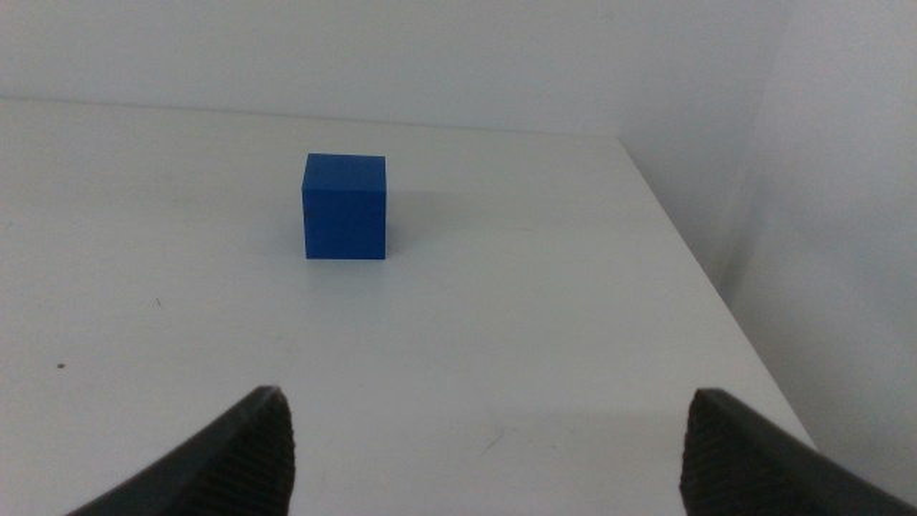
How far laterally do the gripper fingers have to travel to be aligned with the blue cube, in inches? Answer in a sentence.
That's 3.0 inches to the left.
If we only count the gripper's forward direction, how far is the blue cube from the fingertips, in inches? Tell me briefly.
11.6 inches more.
